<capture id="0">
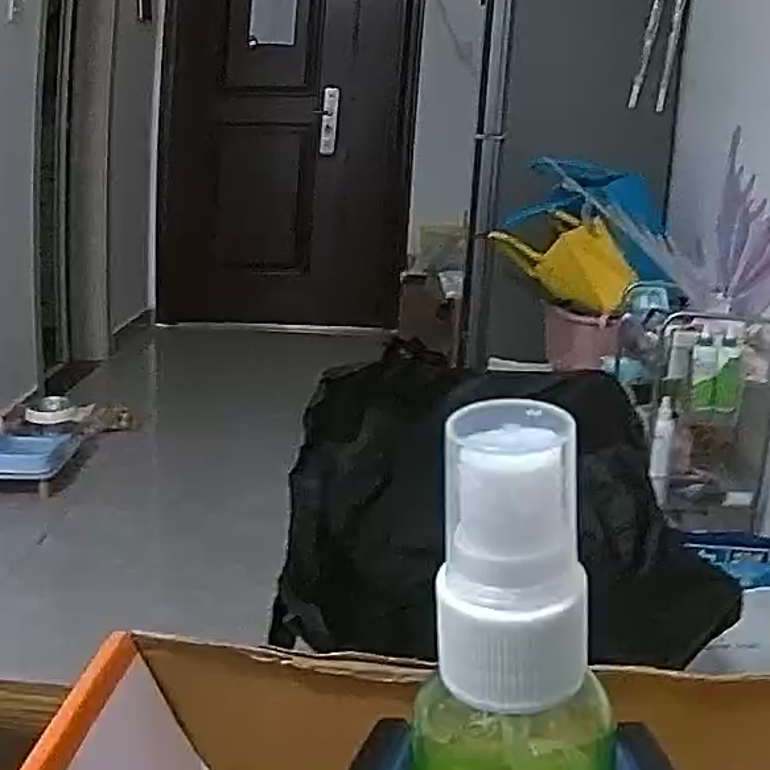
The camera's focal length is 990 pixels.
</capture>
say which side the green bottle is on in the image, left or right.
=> right
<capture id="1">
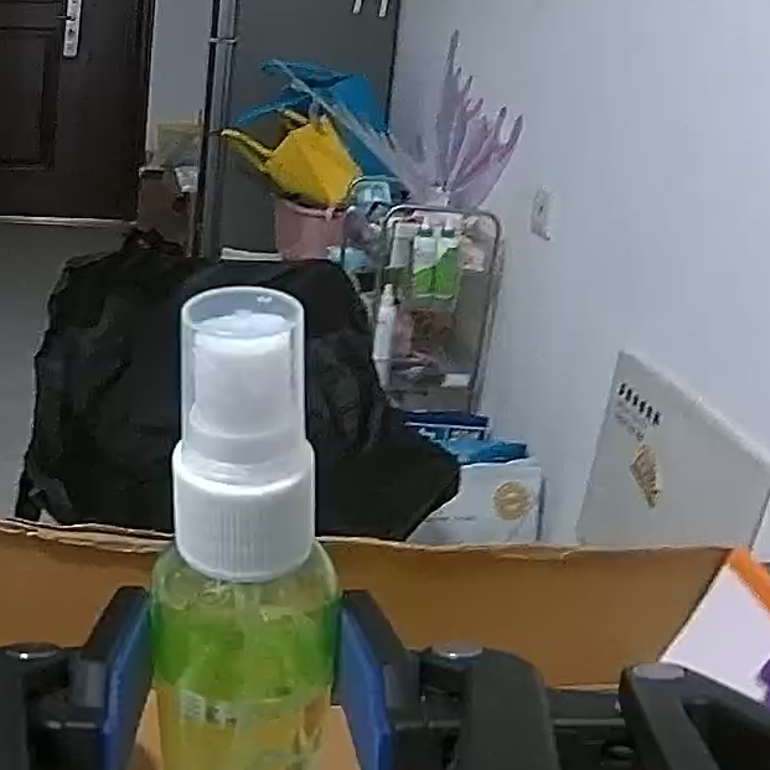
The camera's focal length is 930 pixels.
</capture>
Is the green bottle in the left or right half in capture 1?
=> left
